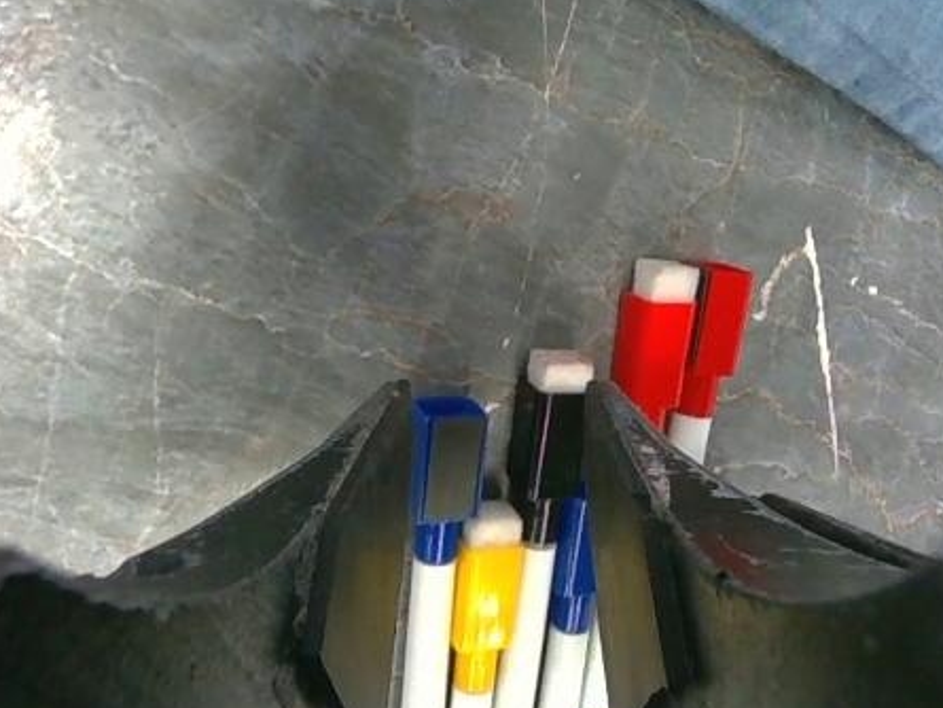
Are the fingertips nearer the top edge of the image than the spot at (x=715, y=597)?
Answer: Yes.
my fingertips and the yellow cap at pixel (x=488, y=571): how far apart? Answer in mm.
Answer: 43 mm.
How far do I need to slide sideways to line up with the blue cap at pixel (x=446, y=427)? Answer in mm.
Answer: Something like 10 mm to the left.
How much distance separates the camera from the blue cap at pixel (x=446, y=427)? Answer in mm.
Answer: The depth is 158 mm.
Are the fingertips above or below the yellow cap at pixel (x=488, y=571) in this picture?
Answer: The fingertips appear above the yellow cap at pixel (x=488, y=571) in the picture.
